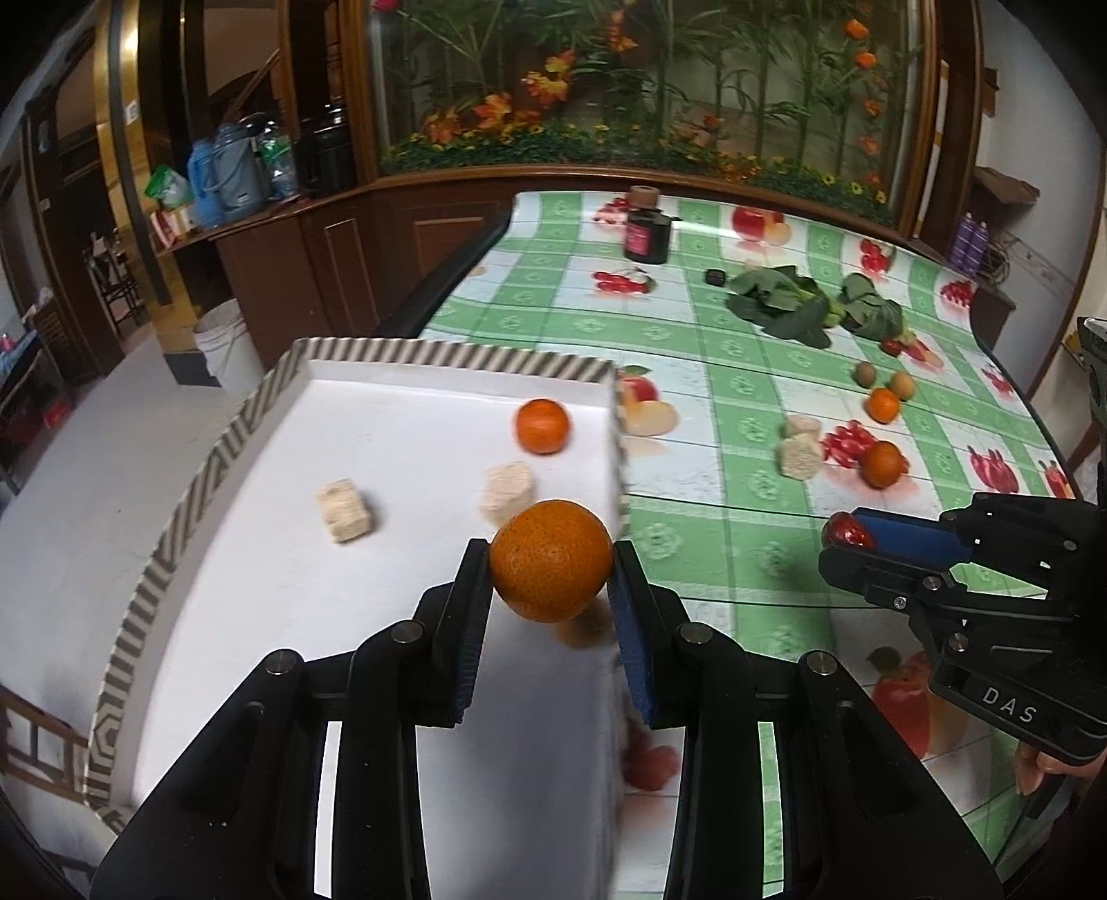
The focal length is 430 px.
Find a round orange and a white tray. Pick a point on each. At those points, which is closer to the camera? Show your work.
Round orange: at (544, 426), depth ≈ 23.3 cm
White tray: at (248, 576), depth ≈ 17.6 cm
Compare the depths: 17.6 < 23.3
Answer: white tray
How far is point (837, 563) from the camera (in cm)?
12.5
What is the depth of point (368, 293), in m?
1.326
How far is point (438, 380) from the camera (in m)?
0.274
